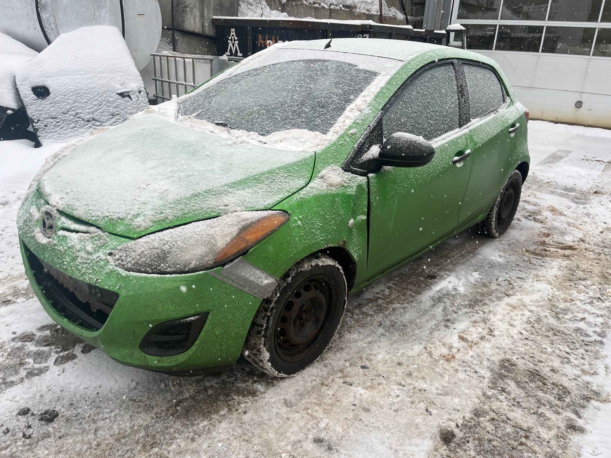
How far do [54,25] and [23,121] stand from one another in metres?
1.68

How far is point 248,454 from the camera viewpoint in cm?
193

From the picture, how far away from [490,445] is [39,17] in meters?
7.41

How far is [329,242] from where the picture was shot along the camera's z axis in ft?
7.36

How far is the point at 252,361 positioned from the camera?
7.23 ft

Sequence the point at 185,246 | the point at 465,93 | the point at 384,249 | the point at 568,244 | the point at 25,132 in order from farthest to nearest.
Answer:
the point at 25,132 → the point at 568,244 → the point at 465,93 → the point at 384,249 → the point at 185,246

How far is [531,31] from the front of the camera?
12.1 m

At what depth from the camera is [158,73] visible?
7.32 meters

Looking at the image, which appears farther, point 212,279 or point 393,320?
point 393,320

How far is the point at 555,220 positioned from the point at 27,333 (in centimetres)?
486

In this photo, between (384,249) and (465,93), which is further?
(465,93)

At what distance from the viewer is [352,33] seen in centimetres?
784

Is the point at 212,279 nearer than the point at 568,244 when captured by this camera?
Yes

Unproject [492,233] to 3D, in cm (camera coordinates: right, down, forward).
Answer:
(174, 4, 421)

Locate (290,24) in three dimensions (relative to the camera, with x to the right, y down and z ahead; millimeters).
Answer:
(-237, -3306, 7301)

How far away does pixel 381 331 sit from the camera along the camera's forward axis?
281 cm

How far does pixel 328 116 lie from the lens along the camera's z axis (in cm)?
253

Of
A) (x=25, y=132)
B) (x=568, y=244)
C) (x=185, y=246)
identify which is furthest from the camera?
(x=25, y=132)

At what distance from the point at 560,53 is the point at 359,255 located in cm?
1225

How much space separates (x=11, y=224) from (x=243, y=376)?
2735 mm

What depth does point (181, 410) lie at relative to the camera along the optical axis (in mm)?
2135

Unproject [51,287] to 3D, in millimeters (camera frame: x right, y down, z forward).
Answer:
(-1240, 288, 2209)

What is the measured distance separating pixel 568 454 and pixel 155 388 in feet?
6.37
